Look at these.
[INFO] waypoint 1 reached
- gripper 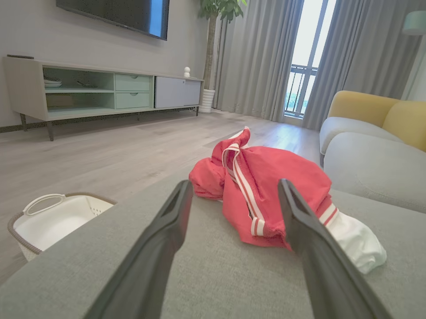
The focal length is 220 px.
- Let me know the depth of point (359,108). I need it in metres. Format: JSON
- {"estimate_m": 2.38}
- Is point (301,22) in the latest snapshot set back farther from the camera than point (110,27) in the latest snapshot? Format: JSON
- {"estimate": true}
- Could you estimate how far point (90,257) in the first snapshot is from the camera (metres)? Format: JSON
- {"estimate_m": 0.25}
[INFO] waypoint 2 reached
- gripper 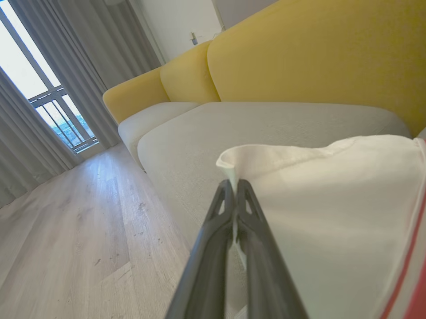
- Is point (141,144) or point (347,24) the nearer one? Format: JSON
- {"estimate": "point (347,24)"}
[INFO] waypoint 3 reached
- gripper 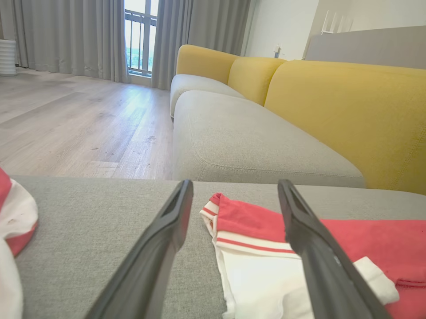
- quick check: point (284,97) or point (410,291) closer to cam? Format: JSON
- {"estimate": "point (410,291)"}
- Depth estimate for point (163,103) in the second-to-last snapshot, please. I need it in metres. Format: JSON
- {"estimate_m": 2.07}
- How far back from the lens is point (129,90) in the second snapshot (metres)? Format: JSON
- {"estimate_m": 2.30}
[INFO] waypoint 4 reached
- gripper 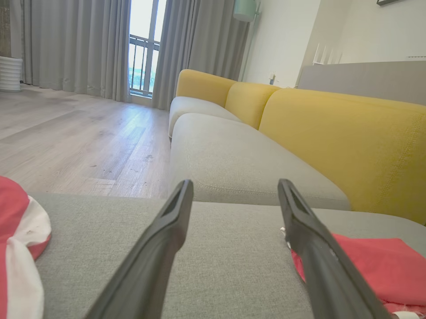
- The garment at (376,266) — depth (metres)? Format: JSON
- {"estimate_m": 0.23}
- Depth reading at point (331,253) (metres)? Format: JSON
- {"estimate_m": 0.06}
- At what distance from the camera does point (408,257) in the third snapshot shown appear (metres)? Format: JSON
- {"estimate_m": 0.20}
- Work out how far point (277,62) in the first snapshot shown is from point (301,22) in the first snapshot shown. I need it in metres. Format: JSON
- {"estimate_m": 0.69}
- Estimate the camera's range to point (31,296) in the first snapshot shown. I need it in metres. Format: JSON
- {"estimate_m": 0.21}
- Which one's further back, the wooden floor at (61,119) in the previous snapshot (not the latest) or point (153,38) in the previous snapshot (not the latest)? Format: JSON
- {"estimate": "point (153,38) in the previous snapshot (not the latest)"}
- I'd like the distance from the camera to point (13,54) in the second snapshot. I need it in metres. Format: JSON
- {"estimate_m": 2.68}
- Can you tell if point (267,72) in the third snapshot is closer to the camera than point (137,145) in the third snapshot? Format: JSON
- {"estimate": false}
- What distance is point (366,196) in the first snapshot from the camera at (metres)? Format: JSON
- {"estimate_m": 0.59}
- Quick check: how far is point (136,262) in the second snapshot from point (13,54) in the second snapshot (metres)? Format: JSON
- {"estimate_m": 3.17}
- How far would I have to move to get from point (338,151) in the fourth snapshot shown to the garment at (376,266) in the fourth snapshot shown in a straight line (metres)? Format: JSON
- {"estimate_m": 0.67}
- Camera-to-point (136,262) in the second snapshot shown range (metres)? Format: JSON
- {"estimate_m": 0.90}
